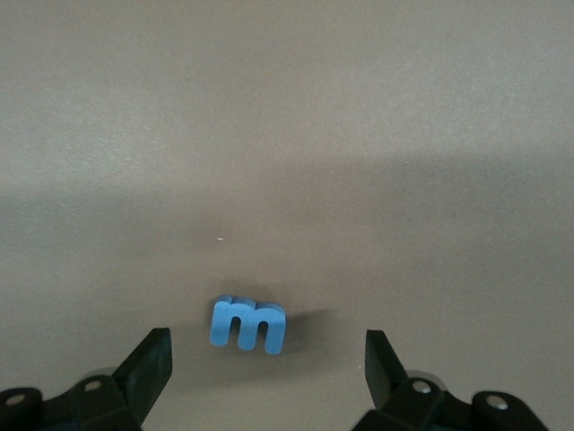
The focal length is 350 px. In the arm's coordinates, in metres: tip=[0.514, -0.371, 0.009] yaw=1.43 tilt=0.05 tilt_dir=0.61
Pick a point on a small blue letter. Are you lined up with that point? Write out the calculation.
Small blue letter: pixel (252, 313)
Spot straight below the gripper: (268, 342)
Offset right in the image ≈ -0.007 m
Offset up in the image ≈ 0.016 m
Image right, in the arm's axes = (cos(yaw), sin(yaw)) = (cos(1.43), sin(1.43)) = (0.140, 0.990)
Image up, in the arm's axes = (-sin(yaw), cos(yaw)) = (-0.990, 0.140)
Move = offset right × image right + offset up × image up = -0.007 × (0.140, 0.990) + 0.016 × (-0.990, 0.140) = (-0.017, -0.005) m
Goal = tip + move = (0.514, -0.371) + (-0.017, -0.005) = (0.497, -0.376) m
Length of the move = √((-0.017)² + (-0.005)²) = 0.018 m
Lined up (within 0.02 m)? 0.018 < 0.02, so yes
